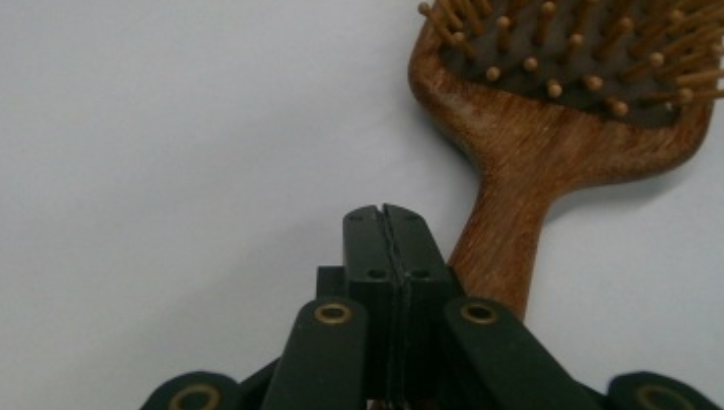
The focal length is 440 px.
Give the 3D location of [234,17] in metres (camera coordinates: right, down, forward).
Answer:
(-0.049, -0.072, 0.168)

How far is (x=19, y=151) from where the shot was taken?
14.3 cm

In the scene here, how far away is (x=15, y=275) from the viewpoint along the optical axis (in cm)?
12.2

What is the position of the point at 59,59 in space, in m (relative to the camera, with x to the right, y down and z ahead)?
(-0.116, -0.056, 0.162)

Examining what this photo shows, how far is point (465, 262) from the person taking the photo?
0.093m

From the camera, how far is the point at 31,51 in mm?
165

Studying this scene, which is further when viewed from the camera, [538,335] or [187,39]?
[187,39]

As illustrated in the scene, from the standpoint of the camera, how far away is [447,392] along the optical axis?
2.83 inches

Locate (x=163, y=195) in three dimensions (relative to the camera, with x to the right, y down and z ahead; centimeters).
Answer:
(-6.2, -0.3, 13.3)

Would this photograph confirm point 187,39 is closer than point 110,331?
No

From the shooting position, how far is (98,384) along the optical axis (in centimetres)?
10.8

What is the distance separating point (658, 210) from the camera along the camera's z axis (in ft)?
0.408

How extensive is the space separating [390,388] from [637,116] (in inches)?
3.24

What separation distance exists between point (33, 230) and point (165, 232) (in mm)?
43

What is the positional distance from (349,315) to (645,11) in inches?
3.96

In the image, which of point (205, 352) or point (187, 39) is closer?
point (205, 352)

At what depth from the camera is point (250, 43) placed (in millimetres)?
161

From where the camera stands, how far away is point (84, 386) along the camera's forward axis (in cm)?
10.7

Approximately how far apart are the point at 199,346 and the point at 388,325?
6.1 cm

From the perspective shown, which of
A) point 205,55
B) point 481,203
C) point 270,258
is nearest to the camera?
point 481,203

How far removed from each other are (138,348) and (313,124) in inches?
3.27

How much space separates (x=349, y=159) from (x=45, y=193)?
3.87 inches

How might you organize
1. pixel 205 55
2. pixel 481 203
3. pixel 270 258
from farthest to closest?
pixel 205 55 > pixel 270 258 > pixel 481 203
